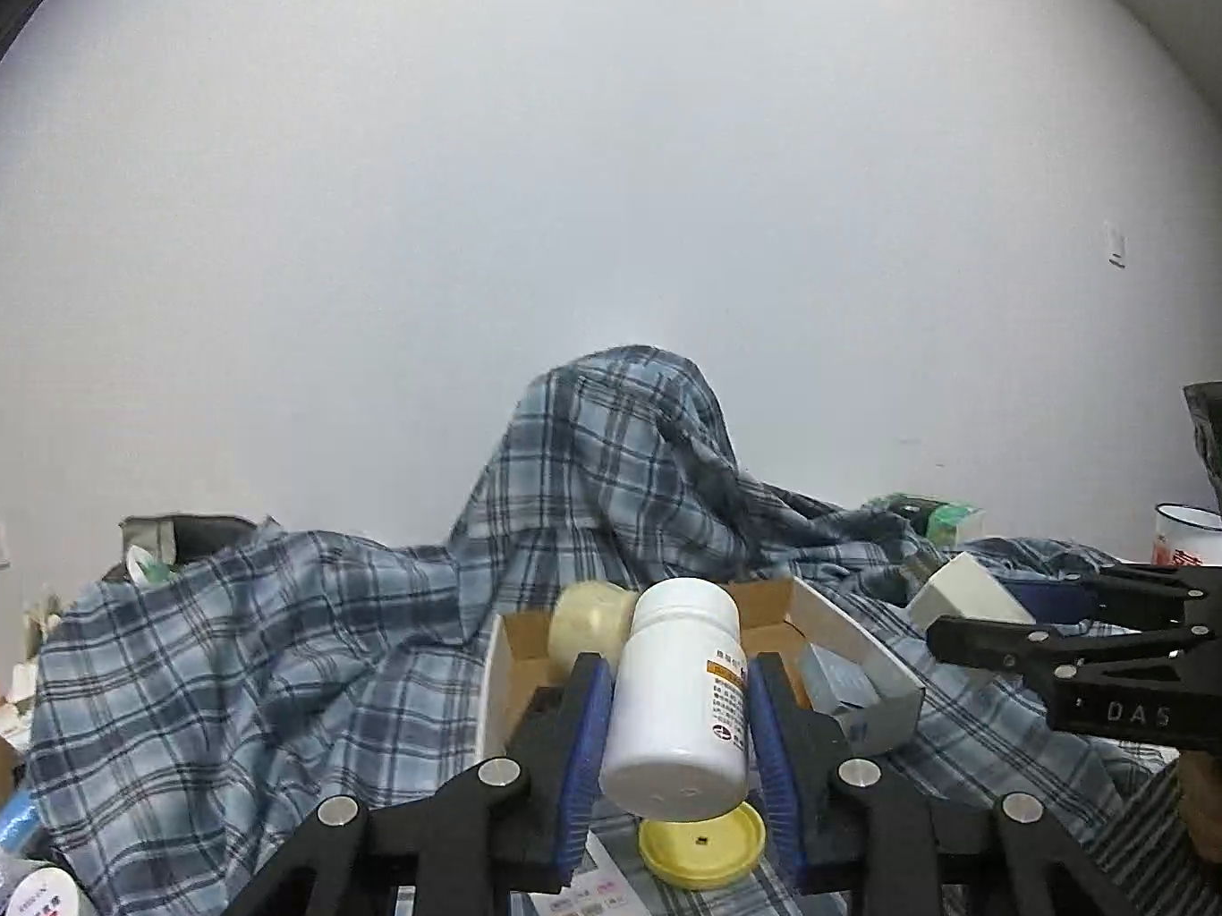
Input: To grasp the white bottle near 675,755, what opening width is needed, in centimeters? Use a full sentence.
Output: In reality, the white bottle near 675,755 is 2.8 centimeters wide.
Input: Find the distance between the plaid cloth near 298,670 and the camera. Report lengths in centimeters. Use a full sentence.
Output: Looking through the camera, the plaid cloth near 298,670 is about 29.7 centimeters away.
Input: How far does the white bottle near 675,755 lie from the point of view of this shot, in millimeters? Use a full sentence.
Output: From the lens, the white bottle near 675,755 is about 97 millimeters away.
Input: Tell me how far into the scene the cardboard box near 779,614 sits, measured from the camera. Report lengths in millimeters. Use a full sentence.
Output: The distance between the lens and the cardboard box near 779,614 is 446 millimeters.
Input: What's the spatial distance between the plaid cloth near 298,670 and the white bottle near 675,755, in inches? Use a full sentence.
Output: As the crow flies, the plaid cloth near 298,670 to the white bottle near 675,755 is 12.9 inches.
